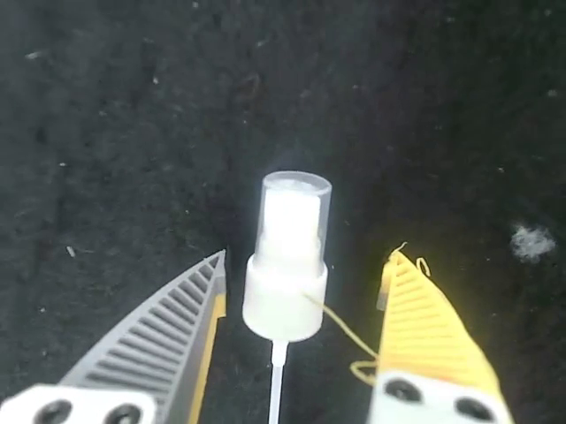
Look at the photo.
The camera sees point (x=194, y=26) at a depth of 10.8 centimeters.
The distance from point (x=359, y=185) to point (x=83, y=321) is 11.5 centimeters.
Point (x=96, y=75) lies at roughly 11.4 centimeters from the camera.
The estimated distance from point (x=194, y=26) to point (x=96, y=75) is 3.1 centimeters.
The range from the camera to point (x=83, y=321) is 15.4 centimeters.
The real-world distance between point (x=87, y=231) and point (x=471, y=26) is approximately 13.1 centimeters.
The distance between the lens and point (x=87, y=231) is 13.6 centimeters.
